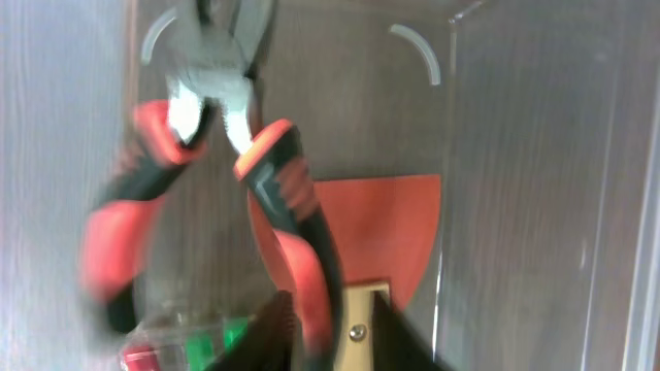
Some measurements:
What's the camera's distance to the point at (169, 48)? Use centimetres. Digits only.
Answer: 16
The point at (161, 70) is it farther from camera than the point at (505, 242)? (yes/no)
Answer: No
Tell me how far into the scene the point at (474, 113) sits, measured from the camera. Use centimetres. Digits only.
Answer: 19
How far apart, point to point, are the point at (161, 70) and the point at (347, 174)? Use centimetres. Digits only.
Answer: 10
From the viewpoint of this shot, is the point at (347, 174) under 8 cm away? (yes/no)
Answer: No
